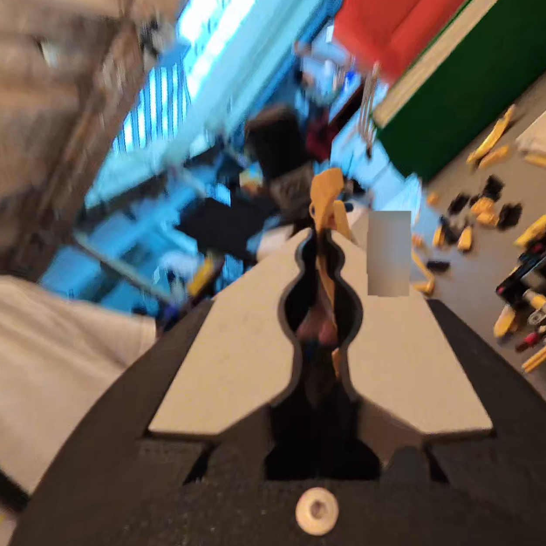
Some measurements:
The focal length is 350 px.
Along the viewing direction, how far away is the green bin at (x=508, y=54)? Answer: 36.4 cm
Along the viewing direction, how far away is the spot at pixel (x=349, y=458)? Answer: 24.7 cm
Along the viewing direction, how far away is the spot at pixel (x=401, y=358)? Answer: 7.5 cm
